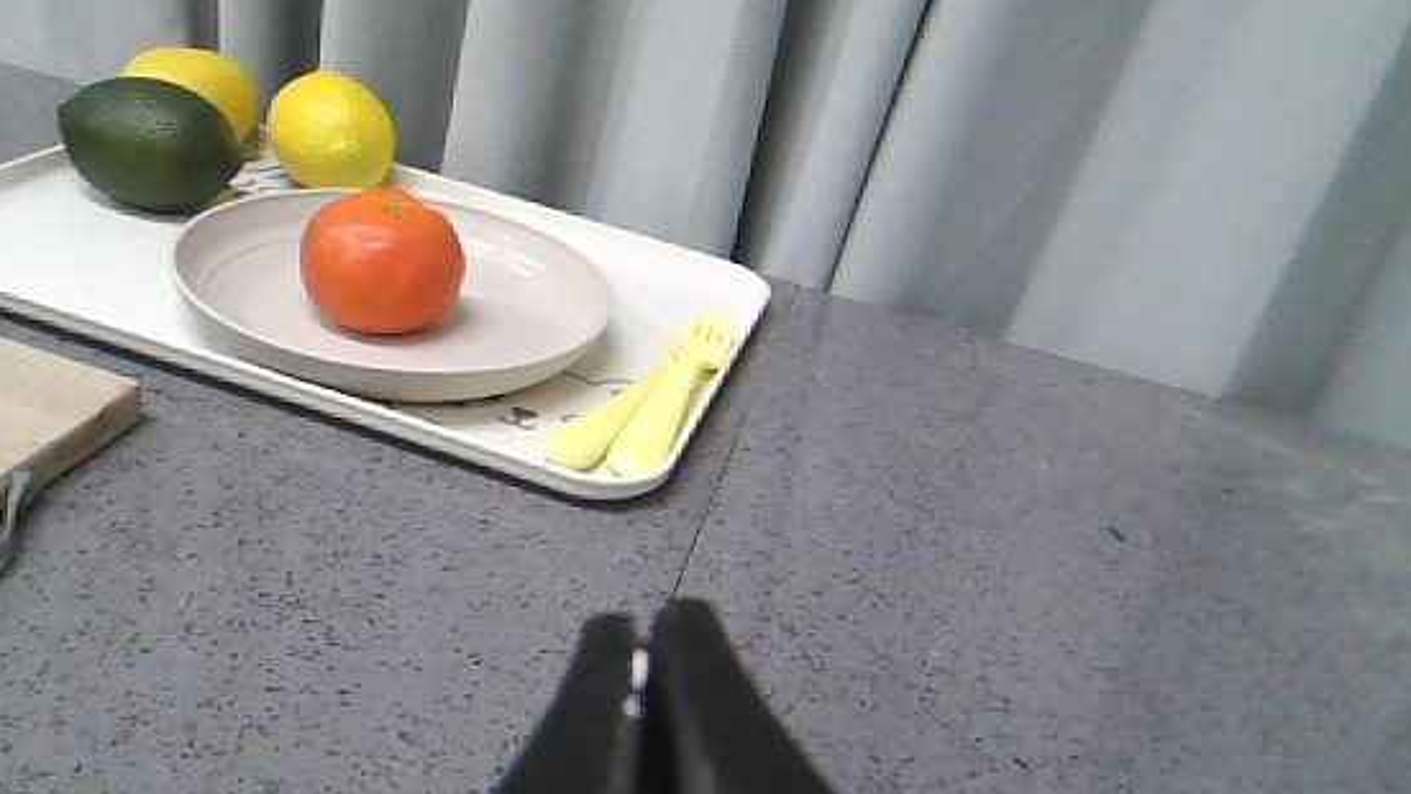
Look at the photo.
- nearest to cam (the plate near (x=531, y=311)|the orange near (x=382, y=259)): The orange
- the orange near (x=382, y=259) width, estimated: 71 mm
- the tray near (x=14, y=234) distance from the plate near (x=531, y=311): 251 mm
